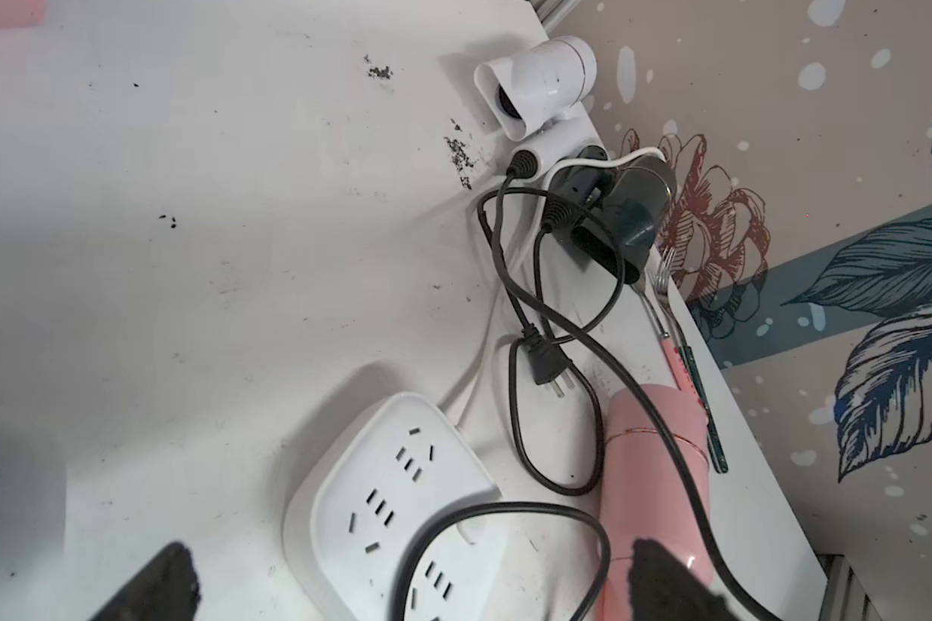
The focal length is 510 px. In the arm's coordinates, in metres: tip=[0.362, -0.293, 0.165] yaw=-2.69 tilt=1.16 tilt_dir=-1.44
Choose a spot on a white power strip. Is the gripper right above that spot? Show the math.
White power strip: pixel (398, 469)
Where the gripper would land: (180, 600)
Error right in the picture ≈ 0.079 m
Error up in the picture ≈ 0.051 m
Picture right, in the arm's axes = (cos(yaw), sin(yaw)) = (cos(-2.69), sin(-2.69)) = (-0.900, -0.436)
Picture up, in the arm's axes = (-sin(yaw), cos(yaw)) = (0.436, -0.900)
Move = error right × picture right + error up × picture up = 0.079 × (-0.900, -0.436) + 0.051 × (0.436, -0.900) = (-0.049, -0.080) m
Goal = tip + move = (0.362, -0.293) + (-0.049, -0.080) = (0.313, -0.373) m
Length of the move = √((-0.049)² + (-0.080)²) = 0.094 m
Lined up (within 0.02 m)? 0.094 ≥ 0.02, so no
